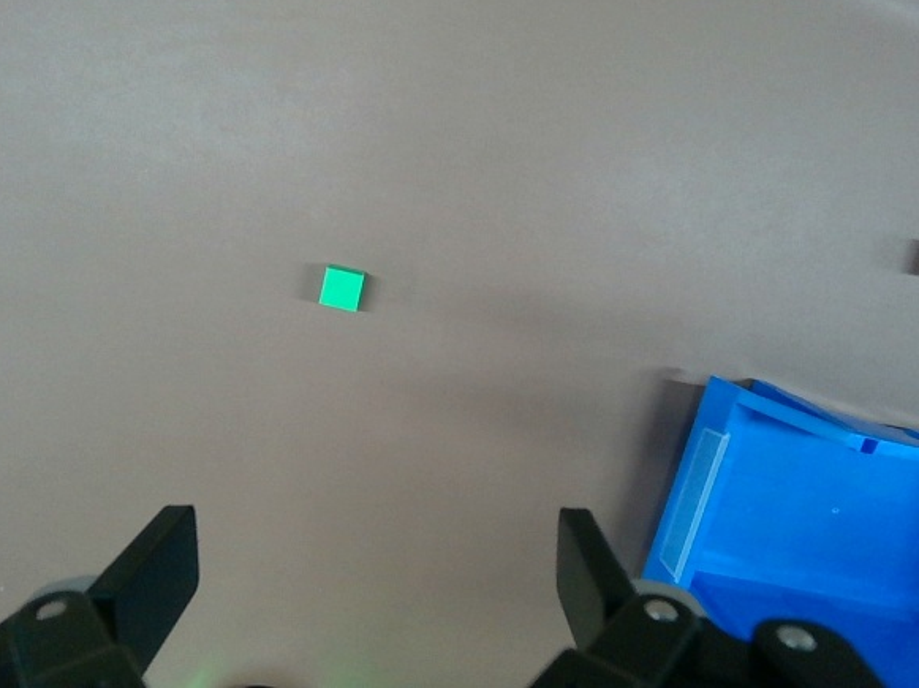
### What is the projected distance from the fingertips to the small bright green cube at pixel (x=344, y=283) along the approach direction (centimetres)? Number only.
40.3

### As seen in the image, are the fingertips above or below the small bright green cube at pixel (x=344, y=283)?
Below

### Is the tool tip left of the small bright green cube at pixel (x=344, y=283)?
No

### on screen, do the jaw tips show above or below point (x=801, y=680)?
Above

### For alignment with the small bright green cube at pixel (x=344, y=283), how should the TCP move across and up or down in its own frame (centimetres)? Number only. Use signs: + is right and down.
-5.7, -5.5

